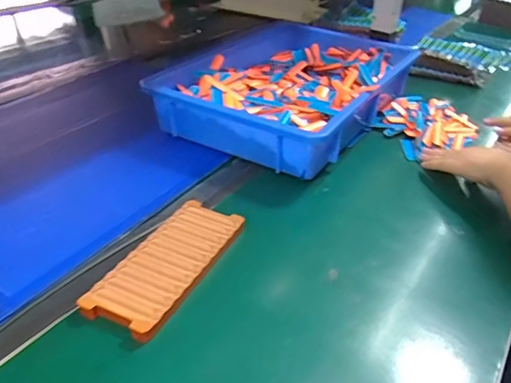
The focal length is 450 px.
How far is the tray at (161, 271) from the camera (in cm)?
45.0
